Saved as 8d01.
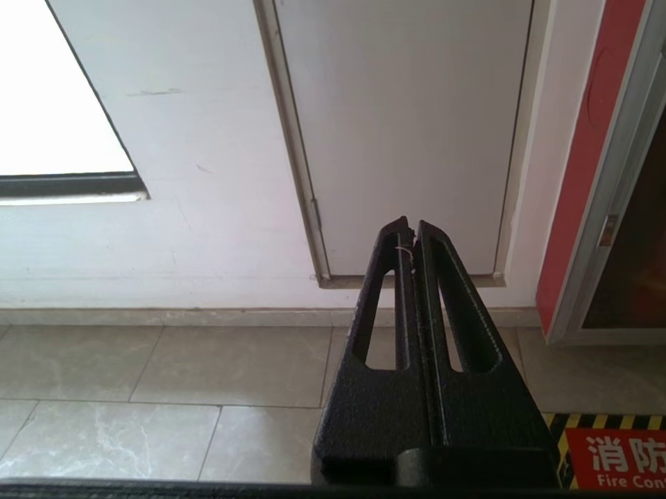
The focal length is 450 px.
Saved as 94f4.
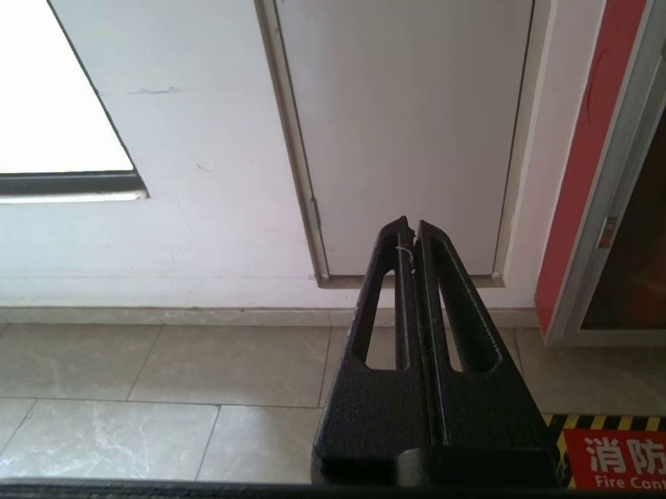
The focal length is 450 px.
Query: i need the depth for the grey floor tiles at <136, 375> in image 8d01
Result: 1.50 m
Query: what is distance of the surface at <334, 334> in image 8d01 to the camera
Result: 1.50 m
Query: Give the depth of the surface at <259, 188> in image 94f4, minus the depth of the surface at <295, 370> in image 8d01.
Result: -0.23 m
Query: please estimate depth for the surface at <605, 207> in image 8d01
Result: 0.88 m
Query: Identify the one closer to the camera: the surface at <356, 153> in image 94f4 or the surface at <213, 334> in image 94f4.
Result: The surface at <356, 153> in image 94f4
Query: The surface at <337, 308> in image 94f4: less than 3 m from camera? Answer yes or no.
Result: Yes
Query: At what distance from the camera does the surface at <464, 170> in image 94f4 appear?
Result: 1.11 m
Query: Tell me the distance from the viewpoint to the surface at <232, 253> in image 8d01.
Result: 1.37 m
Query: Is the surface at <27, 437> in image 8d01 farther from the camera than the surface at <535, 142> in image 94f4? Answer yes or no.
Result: Yes
